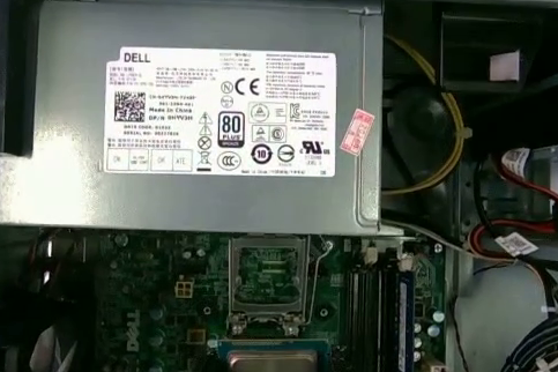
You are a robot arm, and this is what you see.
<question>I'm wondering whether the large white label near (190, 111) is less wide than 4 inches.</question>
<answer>Yes.</answer>
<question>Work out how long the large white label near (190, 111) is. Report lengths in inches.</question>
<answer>About 3 inches.</answer>
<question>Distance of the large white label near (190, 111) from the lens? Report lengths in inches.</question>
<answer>About 6 inches.</answer>
